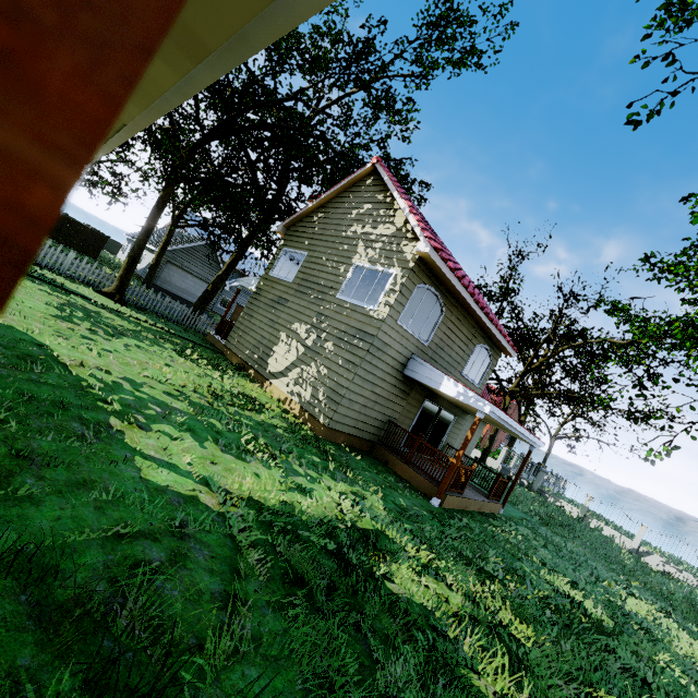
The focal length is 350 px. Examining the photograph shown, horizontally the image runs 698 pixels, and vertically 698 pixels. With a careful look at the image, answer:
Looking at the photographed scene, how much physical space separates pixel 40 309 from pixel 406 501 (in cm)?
975

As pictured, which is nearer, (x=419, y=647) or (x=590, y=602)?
(x=419, y=647)

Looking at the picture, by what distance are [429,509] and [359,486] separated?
2.36 m

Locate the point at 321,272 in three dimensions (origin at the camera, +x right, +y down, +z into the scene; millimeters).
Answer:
(-1052, -2907, 13195)

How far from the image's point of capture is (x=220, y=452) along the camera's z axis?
575cm

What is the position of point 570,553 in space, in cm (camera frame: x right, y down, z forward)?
(819, 755, 1288)

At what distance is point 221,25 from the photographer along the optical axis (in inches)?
35.1

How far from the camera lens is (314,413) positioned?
34.9 feet

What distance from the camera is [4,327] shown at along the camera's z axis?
6.02m

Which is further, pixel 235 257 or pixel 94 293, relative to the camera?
pixel 235 257

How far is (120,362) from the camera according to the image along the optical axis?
7418 millimetres

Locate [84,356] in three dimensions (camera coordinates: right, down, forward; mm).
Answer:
(-5083, 136, 6707)

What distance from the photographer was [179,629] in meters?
2.37

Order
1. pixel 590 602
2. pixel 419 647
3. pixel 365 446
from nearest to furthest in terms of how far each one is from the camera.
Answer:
pixel 419 647 → pixel 590 602 → pixel 365 446

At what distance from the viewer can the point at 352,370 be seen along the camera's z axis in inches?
406

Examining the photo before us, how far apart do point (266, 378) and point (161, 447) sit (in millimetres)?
7996

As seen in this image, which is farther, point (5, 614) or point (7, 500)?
point (7, 500)

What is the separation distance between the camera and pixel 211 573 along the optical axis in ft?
10.5

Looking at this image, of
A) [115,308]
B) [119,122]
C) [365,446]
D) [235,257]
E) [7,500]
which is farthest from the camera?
[235,257]

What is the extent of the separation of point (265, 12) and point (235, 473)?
199 inches

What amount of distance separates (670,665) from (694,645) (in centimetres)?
422

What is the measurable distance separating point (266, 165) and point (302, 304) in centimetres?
713

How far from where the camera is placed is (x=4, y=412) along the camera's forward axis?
12.6 feet
